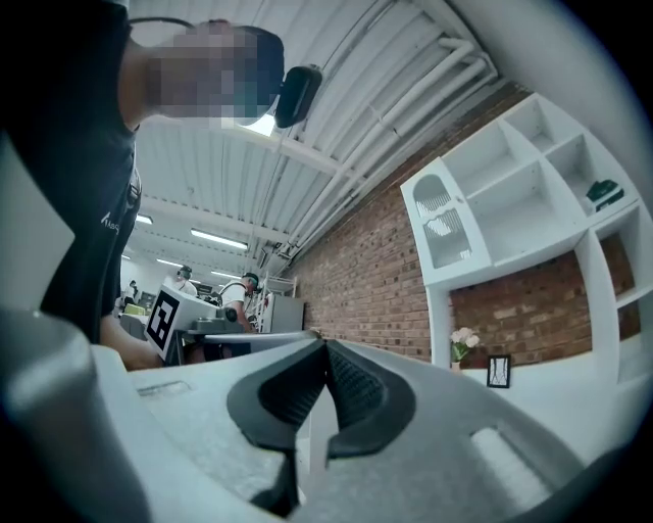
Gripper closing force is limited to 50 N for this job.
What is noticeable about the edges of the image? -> Dark corners and curved fisheye distortion.
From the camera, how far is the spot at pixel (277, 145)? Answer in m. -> 1.37
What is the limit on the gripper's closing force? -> 50 N
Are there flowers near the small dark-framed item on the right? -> Yes, pale flowers.
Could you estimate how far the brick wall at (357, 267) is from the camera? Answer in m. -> 1.66
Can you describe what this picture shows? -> A fisheye view past black gripper fingers shows a person in dark clothing and a cap at the left, with a white shelving unit against a brick wall at the right and other people in the background.
